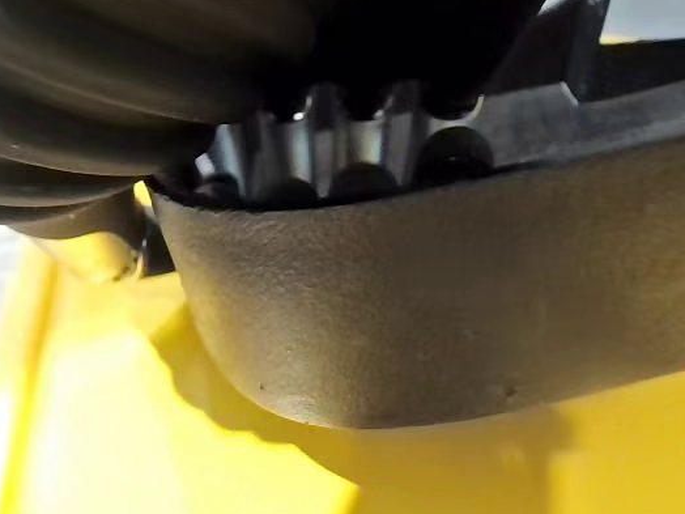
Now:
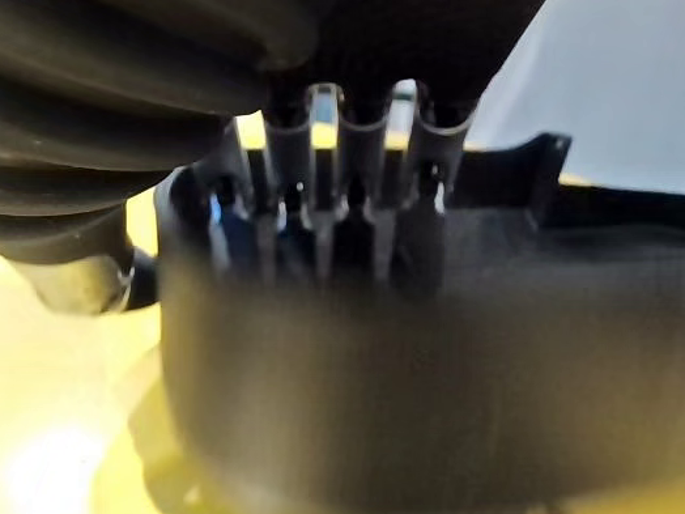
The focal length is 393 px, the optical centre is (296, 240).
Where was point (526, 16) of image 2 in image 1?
on the gripper
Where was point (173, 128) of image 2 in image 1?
on the gripper
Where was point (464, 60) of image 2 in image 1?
on the gripper
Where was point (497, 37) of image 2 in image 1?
on the gripper
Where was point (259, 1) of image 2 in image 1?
on the gripper
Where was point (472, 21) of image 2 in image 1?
on the gripper
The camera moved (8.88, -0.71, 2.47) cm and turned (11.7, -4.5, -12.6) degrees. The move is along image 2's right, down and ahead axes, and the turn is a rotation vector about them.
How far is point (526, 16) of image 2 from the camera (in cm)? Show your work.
Same point in image 1: it moves with the camera, so can't triangulate
Depth ≈ 6.1 cm
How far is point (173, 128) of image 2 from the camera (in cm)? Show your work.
Same point in image 1: it moves with the camera, so can't triangulate
Depth ≈ 6.2 cm
